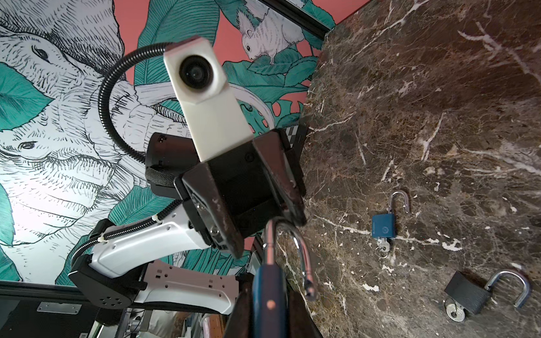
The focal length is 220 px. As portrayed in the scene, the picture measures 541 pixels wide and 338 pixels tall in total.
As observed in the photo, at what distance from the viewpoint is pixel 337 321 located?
39.2cm

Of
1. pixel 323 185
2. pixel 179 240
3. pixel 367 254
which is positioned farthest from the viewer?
pixel 323 185

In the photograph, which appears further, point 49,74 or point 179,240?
point 49,74

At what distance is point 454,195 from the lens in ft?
0.943

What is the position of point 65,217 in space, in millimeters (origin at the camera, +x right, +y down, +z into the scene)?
(-601, 133, 622)

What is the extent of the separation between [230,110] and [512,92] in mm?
332

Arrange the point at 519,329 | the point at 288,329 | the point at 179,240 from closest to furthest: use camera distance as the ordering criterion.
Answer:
the point at 288,329 < the point at 519,329 < the point at 179,240

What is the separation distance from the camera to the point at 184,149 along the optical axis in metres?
0.243

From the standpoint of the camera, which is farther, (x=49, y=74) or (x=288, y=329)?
(x=49, y=74)

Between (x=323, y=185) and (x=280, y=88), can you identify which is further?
(x=280, y=88)

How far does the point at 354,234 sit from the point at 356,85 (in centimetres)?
33.0

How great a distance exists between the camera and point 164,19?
651 mm

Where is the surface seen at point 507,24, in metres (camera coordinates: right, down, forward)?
(0.300, -0.171, 0.293)

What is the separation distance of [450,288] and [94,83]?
85.5cm

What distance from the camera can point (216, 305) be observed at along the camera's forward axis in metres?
0.440

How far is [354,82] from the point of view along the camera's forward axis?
550mm

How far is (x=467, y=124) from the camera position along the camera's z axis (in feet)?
0.982

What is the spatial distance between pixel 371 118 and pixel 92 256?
0.549m

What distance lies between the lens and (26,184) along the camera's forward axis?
58.1cm

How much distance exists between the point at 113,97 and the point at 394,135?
0.721 metres

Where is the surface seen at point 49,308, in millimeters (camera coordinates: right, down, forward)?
(-741, 436, 697)

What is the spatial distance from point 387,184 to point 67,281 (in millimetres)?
921

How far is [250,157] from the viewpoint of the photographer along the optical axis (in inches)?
6.89
